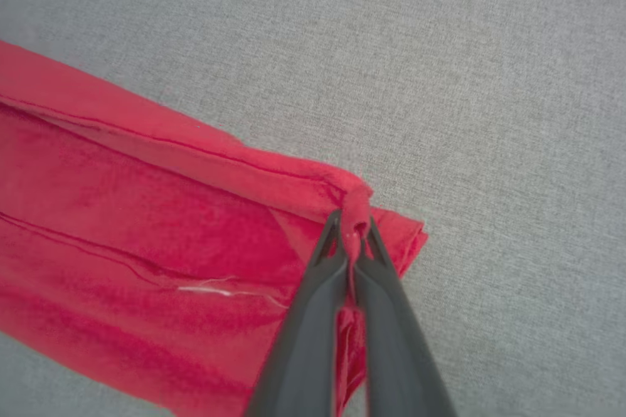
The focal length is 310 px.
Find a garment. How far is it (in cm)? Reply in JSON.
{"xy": [129, 227], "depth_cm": 16.9}
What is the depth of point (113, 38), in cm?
20.0
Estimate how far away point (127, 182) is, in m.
0.174
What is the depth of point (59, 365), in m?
0.167
